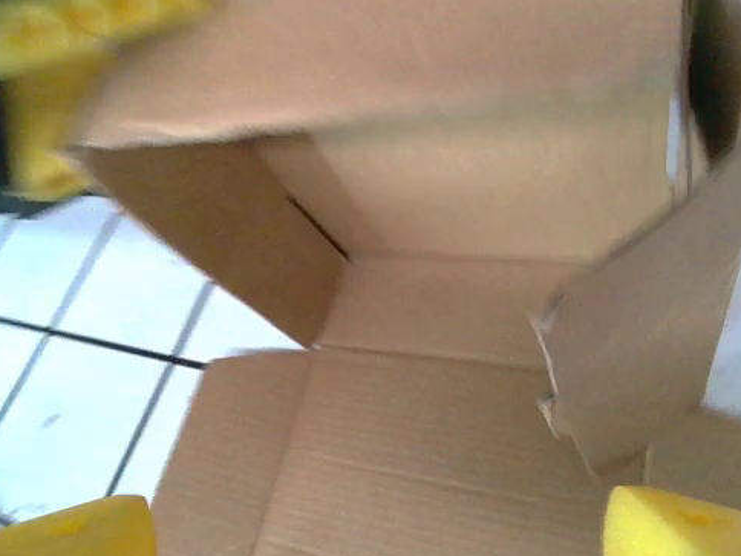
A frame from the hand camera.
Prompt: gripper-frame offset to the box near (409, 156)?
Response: Right: 1.4 cm, then up: 2.3 cm, then forward: 14.3 cm.

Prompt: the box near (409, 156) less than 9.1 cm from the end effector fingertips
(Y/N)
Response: N.

